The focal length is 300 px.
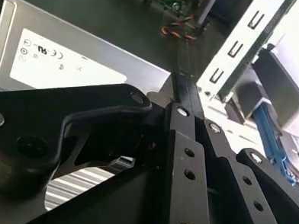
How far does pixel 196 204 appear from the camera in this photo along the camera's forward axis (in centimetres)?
7.3

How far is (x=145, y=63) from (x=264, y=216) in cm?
15.7

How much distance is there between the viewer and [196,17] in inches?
8.08

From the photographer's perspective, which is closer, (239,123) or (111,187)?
(111,187)

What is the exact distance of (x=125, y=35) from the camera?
23.5cm

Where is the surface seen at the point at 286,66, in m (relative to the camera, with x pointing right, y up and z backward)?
(0.173, 0.057, -0.367)

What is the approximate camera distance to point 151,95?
0.133 metres

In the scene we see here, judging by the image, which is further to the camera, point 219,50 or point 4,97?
point 219,50

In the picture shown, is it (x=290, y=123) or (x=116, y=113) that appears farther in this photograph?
(x=290, y=123)

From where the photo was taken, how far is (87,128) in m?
0.094

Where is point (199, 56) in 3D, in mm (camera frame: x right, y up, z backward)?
(42, 46, -247)

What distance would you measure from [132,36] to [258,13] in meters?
0.102

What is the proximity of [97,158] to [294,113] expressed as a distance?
0.662 ft

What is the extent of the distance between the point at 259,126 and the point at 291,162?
6.7 centimetres

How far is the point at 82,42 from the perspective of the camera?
0.212 metres

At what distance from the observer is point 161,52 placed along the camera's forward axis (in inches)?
9.50

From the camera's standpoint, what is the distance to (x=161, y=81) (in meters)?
0.224

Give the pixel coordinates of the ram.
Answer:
[269,30]
